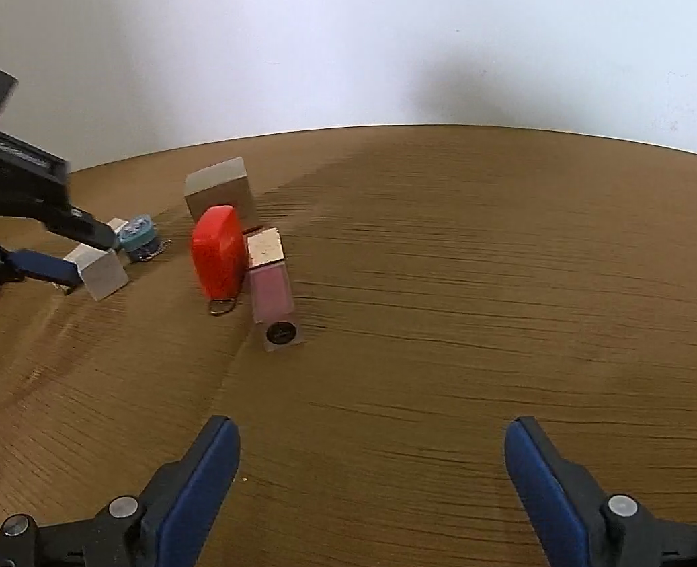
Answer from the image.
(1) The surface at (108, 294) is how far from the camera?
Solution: The surface at (108, 294) sits about 10.9 inches away.
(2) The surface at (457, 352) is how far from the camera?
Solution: The surface at (457, 352) sits about 7.9 inches away.
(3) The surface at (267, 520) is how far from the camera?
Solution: The surface at (267, 520) sits about 5.7 inches away.
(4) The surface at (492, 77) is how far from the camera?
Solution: The surface at (492, 77) sits about 15.3 inches away.
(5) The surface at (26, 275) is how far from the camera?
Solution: The surface at (26, 275) sits about 10.1 inches away.
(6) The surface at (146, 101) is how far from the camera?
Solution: The surface at (146, 101) sits about 19.7 inches away.
